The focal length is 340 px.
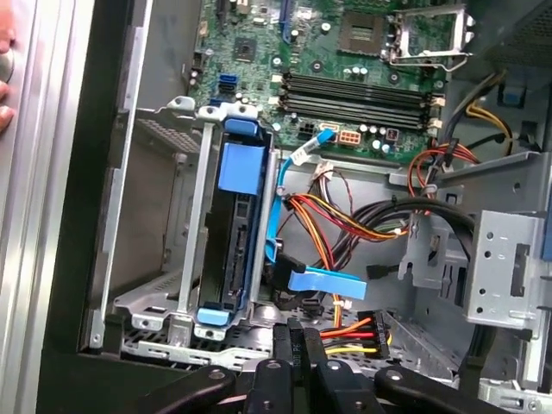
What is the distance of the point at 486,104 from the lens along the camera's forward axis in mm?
332

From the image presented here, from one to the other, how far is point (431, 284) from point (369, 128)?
0.487ft

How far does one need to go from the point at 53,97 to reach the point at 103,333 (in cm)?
28.8

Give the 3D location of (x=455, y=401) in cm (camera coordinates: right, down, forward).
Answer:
(4.9, 5.2, 9.3)

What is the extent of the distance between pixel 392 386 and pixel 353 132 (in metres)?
0.25

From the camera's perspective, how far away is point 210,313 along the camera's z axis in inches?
7.19

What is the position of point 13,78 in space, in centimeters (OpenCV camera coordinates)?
(-27.3, -13.9, 35.0)

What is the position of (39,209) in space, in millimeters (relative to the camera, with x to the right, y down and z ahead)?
(-245, -2, 350)

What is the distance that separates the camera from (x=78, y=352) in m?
0.17

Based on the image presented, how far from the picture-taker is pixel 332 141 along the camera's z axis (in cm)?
31.9

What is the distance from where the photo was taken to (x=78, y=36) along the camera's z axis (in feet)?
1.15

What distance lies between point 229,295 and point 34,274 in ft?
0.90

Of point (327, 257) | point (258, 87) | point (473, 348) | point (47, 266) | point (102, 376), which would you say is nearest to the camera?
point (102, 376)

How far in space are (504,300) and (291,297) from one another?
0.493 ft

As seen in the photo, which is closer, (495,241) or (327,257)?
(495,241)

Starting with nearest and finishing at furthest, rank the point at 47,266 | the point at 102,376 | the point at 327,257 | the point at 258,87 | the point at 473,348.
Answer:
the point at 102,376 → the point at 473,348 → the point at 327,257 → the point at 258,87 → the point at 47,266

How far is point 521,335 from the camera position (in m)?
0.18

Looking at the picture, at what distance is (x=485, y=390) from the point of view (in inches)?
6.87

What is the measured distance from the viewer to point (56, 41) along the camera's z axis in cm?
35.1

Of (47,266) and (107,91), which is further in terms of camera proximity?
(47,266)

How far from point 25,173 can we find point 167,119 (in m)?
0.24

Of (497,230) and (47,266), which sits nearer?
(497,230)

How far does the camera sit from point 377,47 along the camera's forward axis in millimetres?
323
